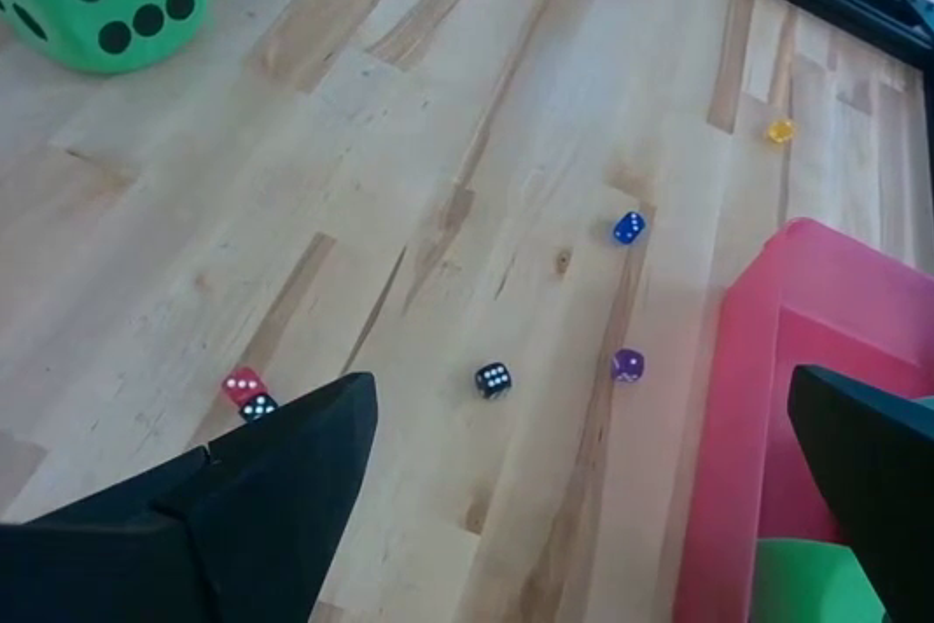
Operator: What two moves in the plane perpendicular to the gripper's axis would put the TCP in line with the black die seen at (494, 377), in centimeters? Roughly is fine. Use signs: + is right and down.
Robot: [-3, 7]
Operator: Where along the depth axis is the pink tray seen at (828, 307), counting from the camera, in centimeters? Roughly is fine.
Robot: 35
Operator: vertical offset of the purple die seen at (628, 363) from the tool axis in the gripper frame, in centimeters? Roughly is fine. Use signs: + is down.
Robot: 8
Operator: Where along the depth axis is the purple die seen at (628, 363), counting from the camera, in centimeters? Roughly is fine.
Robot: 30
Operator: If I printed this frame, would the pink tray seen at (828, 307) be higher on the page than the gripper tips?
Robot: yes
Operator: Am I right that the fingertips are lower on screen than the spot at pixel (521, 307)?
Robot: yes
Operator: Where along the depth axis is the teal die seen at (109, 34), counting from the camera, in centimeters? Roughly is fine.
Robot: 27
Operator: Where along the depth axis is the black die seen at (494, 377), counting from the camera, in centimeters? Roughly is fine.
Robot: 28
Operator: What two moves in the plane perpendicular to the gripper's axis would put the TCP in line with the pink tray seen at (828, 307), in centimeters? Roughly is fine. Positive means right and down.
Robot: [17, 7]
